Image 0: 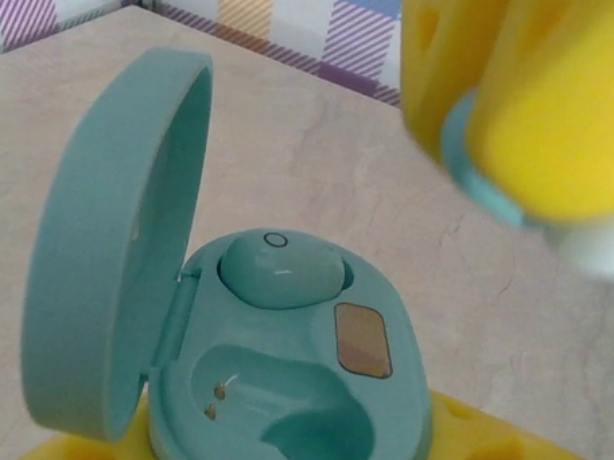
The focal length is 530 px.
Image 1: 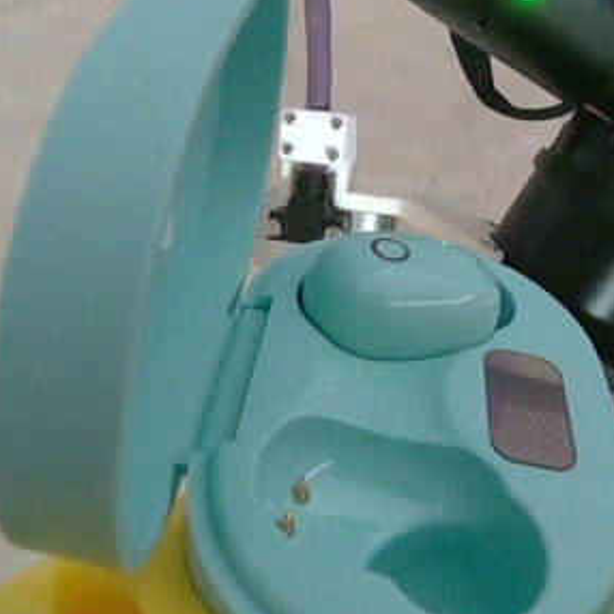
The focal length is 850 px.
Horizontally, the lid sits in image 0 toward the left.
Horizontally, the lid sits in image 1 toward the left.
